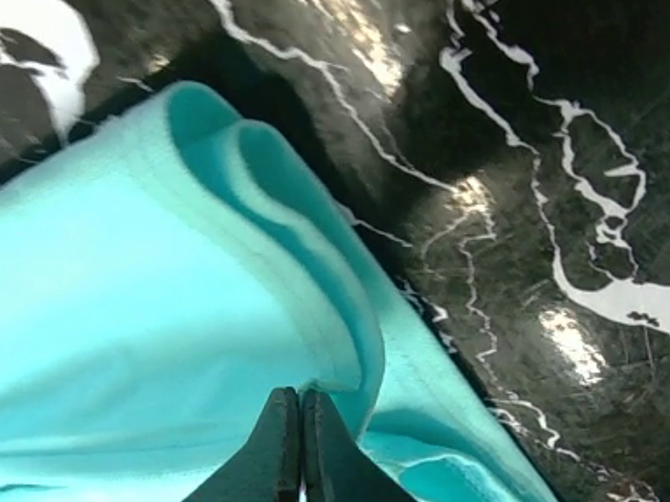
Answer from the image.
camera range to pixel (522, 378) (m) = 0.172
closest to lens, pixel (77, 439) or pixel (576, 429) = pixel (576, 429)
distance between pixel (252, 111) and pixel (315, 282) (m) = 0.038
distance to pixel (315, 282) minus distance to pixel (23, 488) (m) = -0.134
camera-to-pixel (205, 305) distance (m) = 0.172
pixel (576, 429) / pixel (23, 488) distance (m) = 0.229
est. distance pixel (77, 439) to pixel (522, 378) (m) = 0.158
